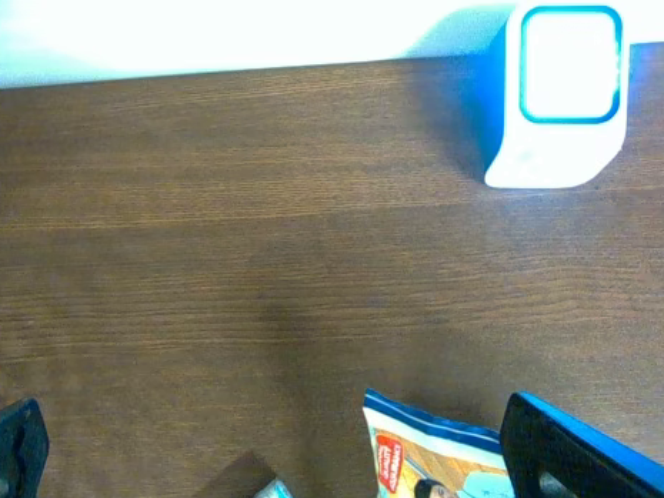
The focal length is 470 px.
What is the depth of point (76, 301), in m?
0.38
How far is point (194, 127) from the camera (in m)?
0.42
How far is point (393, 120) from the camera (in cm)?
41.7
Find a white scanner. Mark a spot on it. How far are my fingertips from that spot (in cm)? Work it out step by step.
Where the fingertips would meet: pixel (272, 422), depth ≈ 9.5 cm
White scanner: pixel (561, 93), depth ≈ 33.8 cm
Ahead = object depth - fingertip depth = 33.8 - 9.5 = 24.3 cm
Right of the fingertips ≈ 21.1 cm
Down from the fingertips ≈ -15.5 cm
Total distance = √(ahead² + right² + down²) = √(24.3² + 21.1² + (-15.5)²) = 35.7 cm
